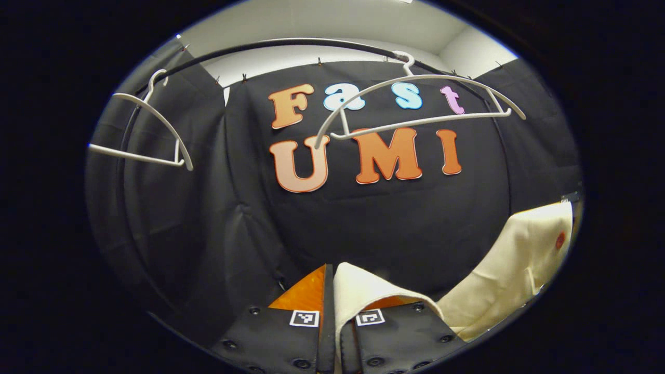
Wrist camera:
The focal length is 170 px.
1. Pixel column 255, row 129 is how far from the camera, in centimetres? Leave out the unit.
83.9
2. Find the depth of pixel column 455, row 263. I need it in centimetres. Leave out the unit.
73.3
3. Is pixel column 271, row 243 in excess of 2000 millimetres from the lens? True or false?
False
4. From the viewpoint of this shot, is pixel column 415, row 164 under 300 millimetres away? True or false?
False
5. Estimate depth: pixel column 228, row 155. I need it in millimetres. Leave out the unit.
794
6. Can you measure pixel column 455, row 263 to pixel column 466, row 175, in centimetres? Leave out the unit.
61.7
